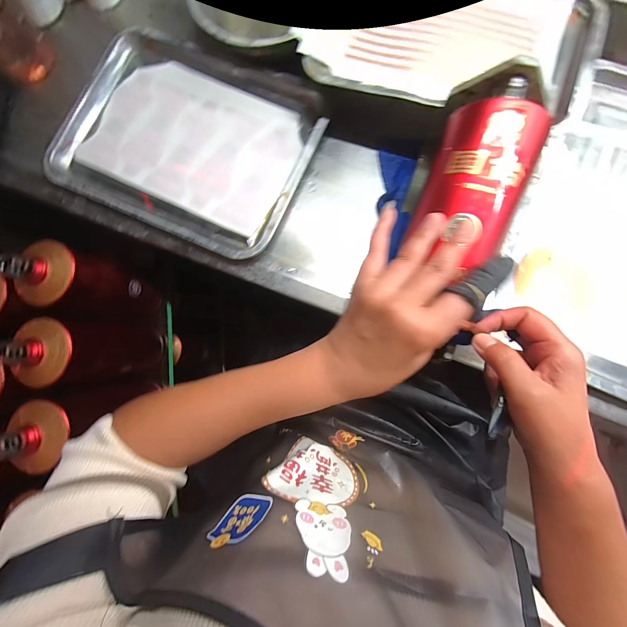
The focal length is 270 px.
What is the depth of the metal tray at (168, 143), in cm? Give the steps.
Edge pixels: (83, 91), (299, 185)
Actual size ≈ 31.6 cm
Size in pixels = √((299 - 83)² + (185 - 91)²) = 236 px
Depth = focal length × actual size / size in pixels = 270 × 31.6 / 236 = 36.2 cm
